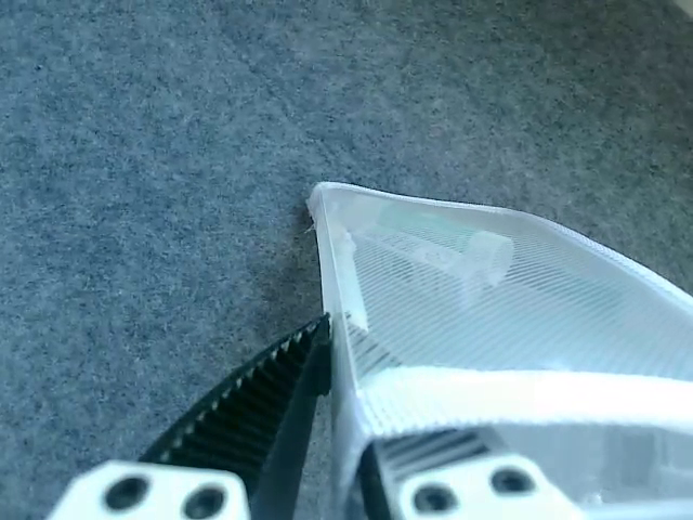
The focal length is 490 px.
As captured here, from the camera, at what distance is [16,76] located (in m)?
0.271

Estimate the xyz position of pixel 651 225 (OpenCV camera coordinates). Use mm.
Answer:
(193, -22, 312)

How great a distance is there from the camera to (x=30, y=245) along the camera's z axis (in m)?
0.248

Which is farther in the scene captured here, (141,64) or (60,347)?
(141,64)

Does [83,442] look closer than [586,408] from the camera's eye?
No

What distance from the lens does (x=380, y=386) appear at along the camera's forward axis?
4.04 inches

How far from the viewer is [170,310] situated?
0.251m

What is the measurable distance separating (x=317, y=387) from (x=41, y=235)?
199mm

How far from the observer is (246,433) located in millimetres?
93

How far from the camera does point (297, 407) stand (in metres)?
0.107

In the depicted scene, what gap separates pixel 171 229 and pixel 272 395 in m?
0.181

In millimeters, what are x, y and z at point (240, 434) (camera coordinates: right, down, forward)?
(-20, 33, 92)

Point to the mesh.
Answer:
(509, 304)

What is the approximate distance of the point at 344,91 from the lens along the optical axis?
303mm

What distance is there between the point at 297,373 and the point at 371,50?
258mm

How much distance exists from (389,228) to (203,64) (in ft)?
0.495

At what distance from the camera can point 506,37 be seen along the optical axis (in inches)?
13.21

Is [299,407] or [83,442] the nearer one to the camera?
[299,407]
